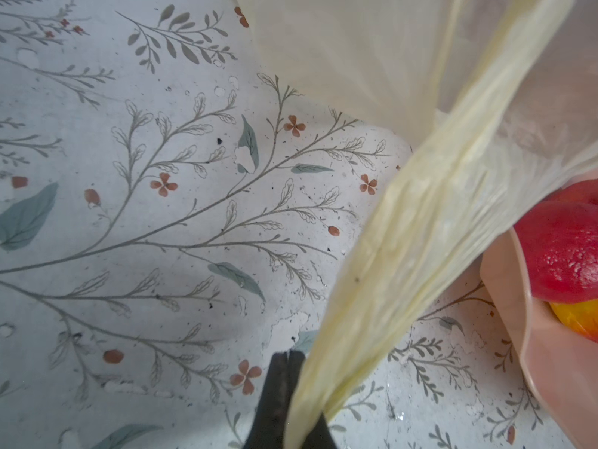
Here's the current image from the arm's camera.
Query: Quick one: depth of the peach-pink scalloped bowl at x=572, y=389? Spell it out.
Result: one hundred seventy-two millimetres
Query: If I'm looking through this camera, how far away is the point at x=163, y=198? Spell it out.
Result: one hundred thirty-two millimetres
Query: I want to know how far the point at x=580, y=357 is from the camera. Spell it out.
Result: one hundred eighty-eight millimetres
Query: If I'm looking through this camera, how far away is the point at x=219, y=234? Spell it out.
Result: one hundred thirty-eight millimetres
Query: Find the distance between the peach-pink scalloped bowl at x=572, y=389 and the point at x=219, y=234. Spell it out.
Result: two hundred forty-six millimetres
